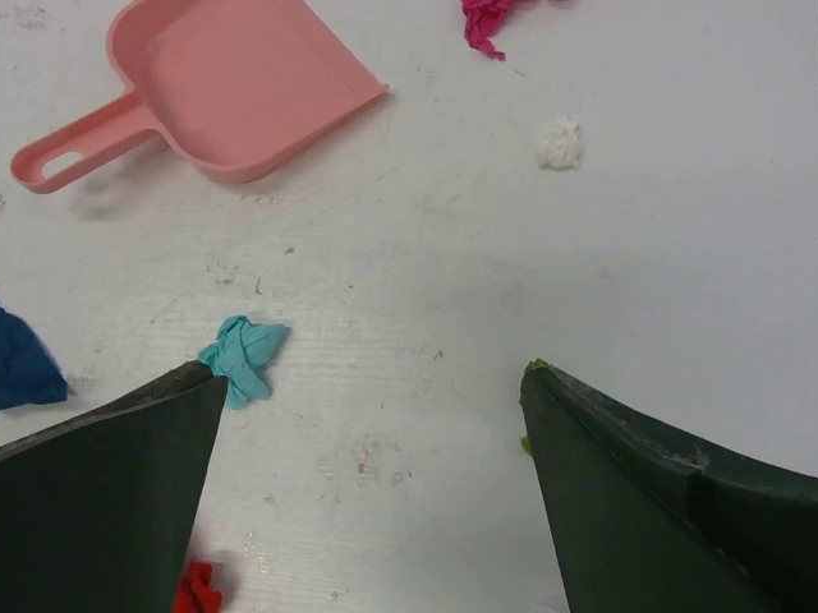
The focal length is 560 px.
(1) Along whichever side is longest, how long is the handle @ (111, 128), in m?
Solution: about 0.080 m
(2) How far do you reckon the handle @ (111, 128) is from the pink dustpan @ (243, 77), in m?
Solution: about 0.087 m
(3) Camera distance of the handle @ (111, 128), in m?
Solution: about 0.320 m
(4) Quick one: depth of the pink dustpan @ (243, 77), in m?
Solution: about 0.352 m
